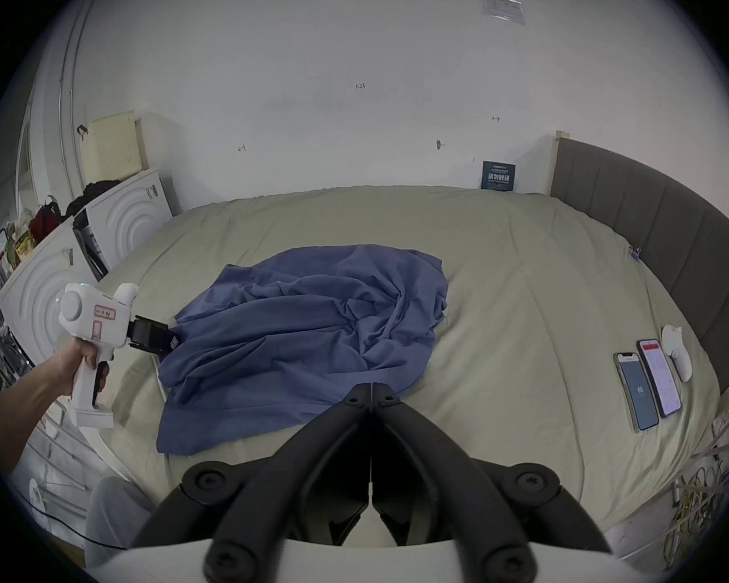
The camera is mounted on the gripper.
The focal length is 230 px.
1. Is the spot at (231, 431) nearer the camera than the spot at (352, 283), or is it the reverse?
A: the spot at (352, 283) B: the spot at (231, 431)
B
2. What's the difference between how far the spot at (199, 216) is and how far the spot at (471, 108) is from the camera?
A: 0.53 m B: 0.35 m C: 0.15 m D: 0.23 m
C
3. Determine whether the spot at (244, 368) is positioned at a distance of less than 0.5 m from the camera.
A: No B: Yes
B
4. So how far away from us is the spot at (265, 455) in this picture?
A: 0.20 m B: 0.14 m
A
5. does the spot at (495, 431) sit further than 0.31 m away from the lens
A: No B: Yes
A
